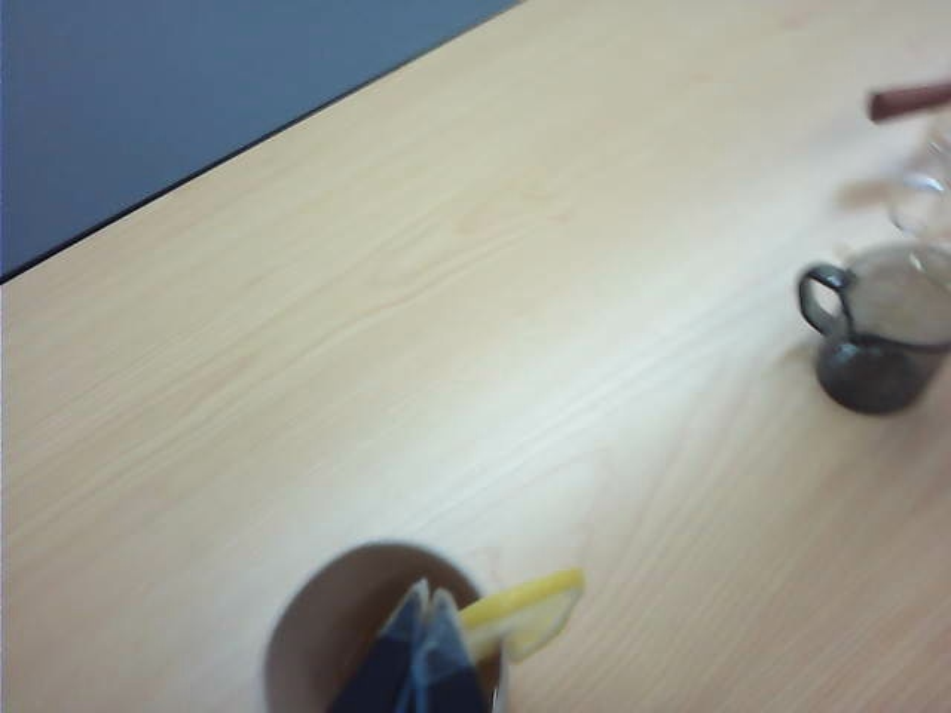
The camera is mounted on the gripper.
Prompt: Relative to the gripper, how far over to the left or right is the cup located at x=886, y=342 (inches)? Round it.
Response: Right: 7 in

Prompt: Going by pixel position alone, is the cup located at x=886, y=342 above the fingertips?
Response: Yep

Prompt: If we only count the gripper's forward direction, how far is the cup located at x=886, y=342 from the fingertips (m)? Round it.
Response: Approximately 0.18 m

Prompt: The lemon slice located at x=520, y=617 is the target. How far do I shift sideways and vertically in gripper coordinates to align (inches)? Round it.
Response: Right: 1 in and down: 3 in

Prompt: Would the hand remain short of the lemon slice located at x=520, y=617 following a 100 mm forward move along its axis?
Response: Nope

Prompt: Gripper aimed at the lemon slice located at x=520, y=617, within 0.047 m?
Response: Nope

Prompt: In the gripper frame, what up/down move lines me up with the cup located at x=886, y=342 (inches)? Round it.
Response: Down: 2 in

